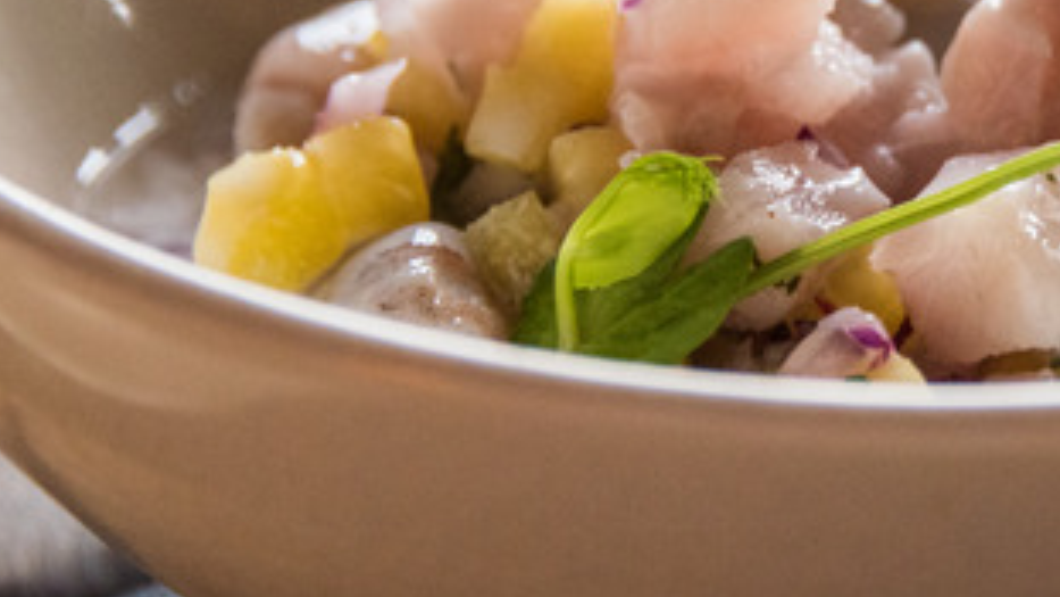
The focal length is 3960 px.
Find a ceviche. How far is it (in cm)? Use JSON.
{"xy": [962, 59], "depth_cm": 30.7}
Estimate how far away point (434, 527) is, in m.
0.245
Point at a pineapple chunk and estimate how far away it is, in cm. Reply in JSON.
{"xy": [311, 202], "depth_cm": 30.3}
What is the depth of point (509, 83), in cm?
31.2
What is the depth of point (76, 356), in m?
0.255
